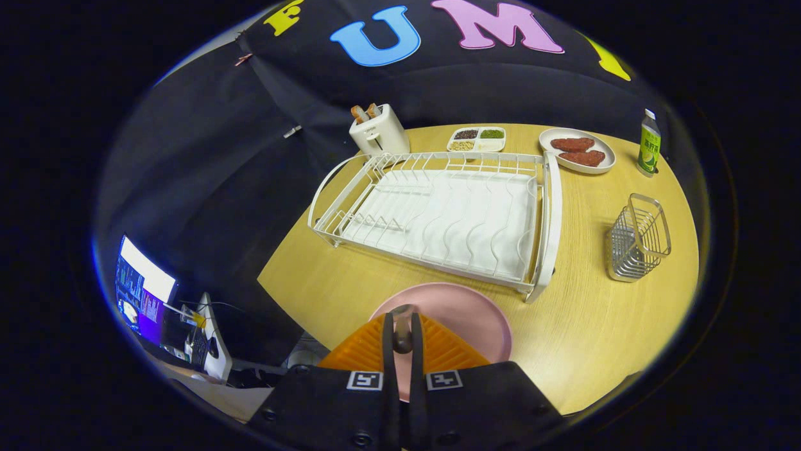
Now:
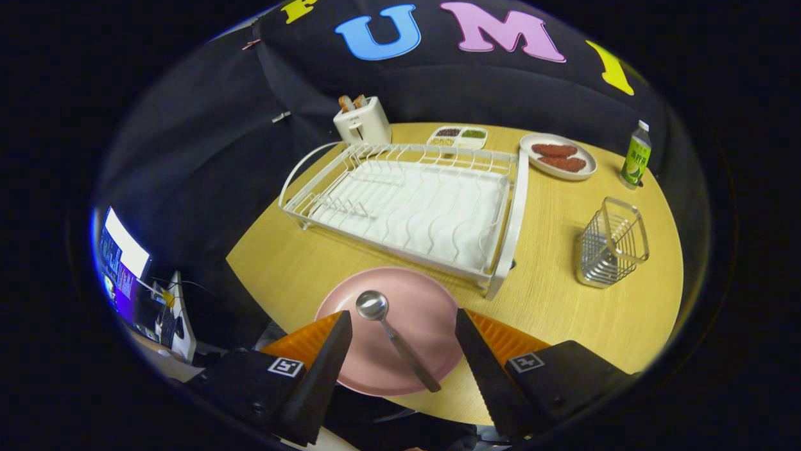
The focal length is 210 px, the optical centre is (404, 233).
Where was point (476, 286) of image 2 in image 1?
[516, 292]
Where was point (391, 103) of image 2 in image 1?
[403, 109]
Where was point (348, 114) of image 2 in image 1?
[364, 125]
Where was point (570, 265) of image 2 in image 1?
[602, 261]
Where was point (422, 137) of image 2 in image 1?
[440, 141]
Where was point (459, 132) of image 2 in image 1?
[477, 133]
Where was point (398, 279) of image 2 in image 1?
[443, 295]
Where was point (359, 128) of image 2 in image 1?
[377, 139]
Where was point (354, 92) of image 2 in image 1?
[363, 101]
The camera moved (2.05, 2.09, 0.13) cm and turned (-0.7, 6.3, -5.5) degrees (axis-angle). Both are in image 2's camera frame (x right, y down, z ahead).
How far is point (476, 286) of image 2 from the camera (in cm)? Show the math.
In image 1: (516, 292)
Lens distortion: too large to triangulate
Estimated depth: about 25.4 cm
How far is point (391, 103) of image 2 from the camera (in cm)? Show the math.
In image 1: (403, 109)
Lens distortion: too large to triangulate
Estimated depth: about 66.9 cm
